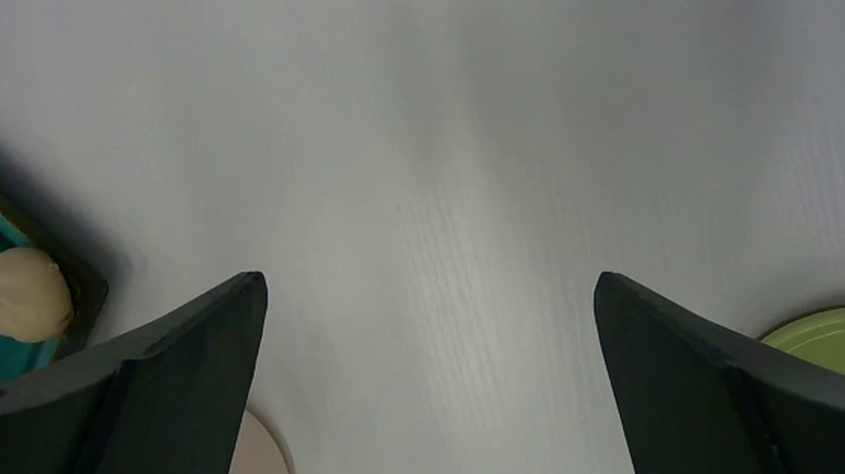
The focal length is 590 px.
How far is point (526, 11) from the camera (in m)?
0.250
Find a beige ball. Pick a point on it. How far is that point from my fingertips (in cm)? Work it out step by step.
Where the fingertips would meet: at (428, 287), depth ≈ 14.9 cm
Beige ball: at (24, 293), depth ≈ 33.6 cm
Forward = object depth - fingertip depth = 33.6 - 14.9 = 18.7 cm
Right of the fingertips ≈ -23.4 cm
Down from the fingertips ≈ 2.9 cm
Total distance = √(forward² + right² + down²) = √(18.7² + (-23.4)² + 2.9²) = 30.1 cm
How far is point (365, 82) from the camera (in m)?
0.281
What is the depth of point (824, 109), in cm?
21.9
